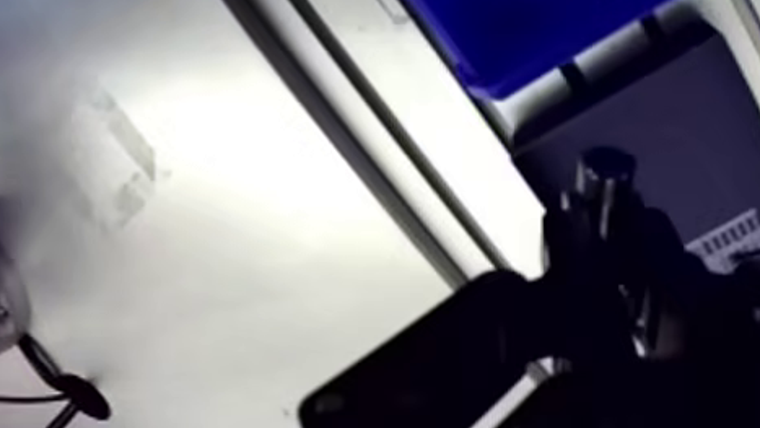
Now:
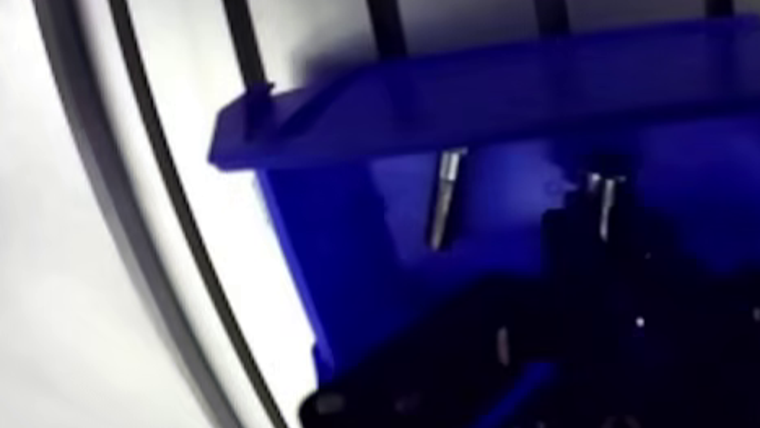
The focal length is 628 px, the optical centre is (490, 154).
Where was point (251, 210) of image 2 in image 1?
[383, 19]
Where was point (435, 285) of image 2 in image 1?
[520, 8]
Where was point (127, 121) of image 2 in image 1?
[277, 5]
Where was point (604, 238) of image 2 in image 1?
on the gripper
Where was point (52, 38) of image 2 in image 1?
out of view
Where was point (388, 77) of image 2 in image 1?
out of view
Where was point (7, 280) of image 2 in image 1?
[206, 199]
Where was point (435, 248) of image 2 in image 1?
out of view
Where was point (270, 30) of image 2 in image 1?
out of view
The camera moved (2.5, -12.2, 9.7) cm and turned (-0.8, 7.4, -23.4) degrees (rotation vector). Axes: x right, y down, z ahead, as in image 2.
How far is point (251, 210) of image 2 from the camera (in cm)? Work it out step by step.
Match in image 1: (383, 19)
Lens distortion: too large to triangulate
Depth ≈ 21.8 cm
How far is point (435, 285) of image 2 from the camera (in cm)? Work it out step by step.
Match in image 1: (520, 8)
Lens distortion: small
Without the rotation = (520, 8) rotated by (0.8, -7.4, 23.4) degrees = (498, 7)
Disparity in y = 7 - 285 = -278 px
Pixels from centre = 7 - 154 = -147 px
Depth = (focal length × move down - pixels from centre × move ahead) / disparity = (628 × (-12.2) - (-147) × 9.7) / (-278) = (-7661.6 - (-1425.9)) / (-278) = -6235.7 / (-278) = 22.4 cm
